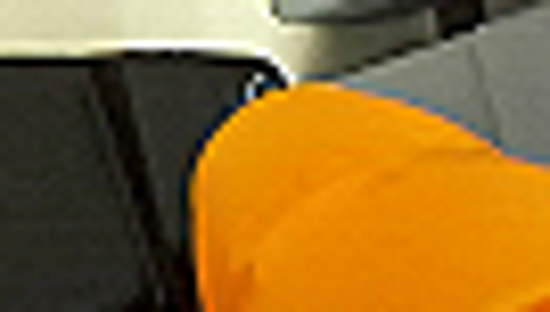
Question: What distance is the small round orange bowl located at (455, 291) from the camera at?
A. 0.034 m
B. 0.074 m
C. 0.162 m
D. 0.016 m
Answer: C.

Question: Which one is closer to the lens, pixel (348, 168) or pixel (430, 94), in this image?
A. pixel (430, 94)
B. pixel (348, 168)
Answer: B.

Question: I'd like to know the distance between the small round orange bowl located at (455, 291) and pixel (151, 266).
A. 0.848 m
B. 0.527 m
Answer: B.

